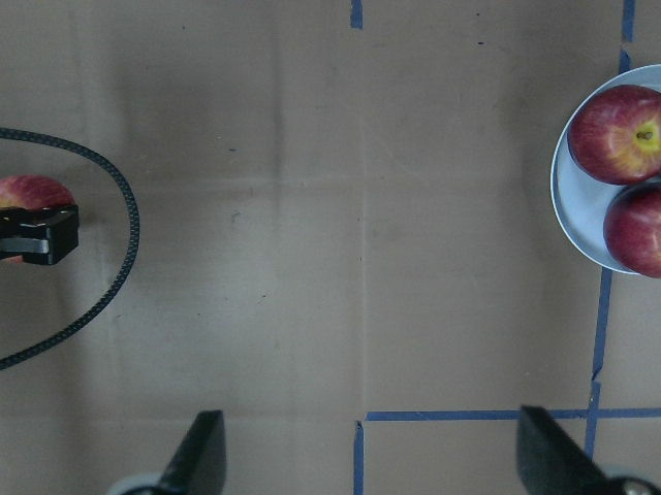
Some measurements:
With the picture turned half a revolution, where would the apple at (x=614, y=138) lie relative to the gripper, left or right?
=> left
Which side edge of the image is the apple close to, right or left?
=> right
